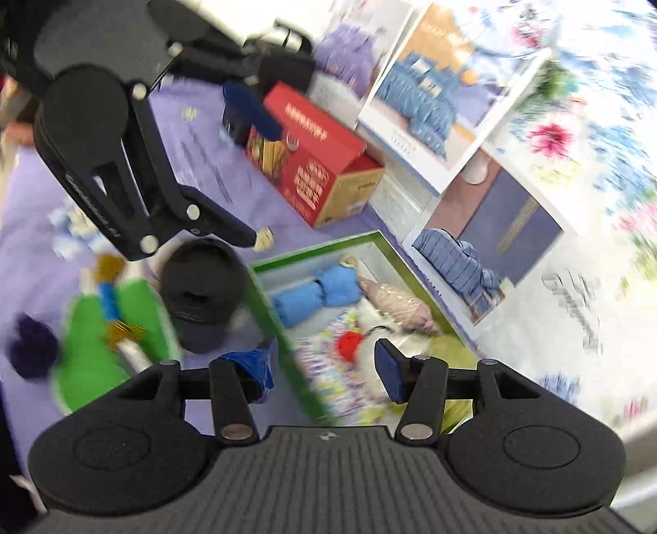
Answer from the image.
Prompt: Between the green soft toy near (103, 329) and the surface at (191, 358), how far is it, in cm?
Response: approx. 10.8 cm

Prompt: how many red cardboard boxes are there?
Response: just one

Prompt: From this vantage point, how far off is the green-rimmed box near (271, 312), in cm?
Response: approx. 30.8 cm

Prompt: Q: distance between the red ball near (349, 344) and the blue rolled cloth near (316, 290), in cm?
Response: approx. 8.1 cm

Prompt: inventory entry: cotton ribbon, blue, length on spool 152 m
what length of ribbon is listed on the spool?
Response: 152 m

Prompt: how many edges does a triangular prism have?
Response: nine edges

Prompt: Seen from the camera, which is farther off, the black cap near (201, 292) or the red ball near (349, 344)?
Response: the red ball

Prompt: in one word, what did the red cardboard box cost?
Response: unknown

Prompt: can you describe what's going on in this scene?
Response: a black gripper is held over a table with a purple cloth and a floral cover. there's an open box with small fabric items in it, a red cardboard box, and some printed pictures lying nearby. a green item and a dark round one sit off to the left.

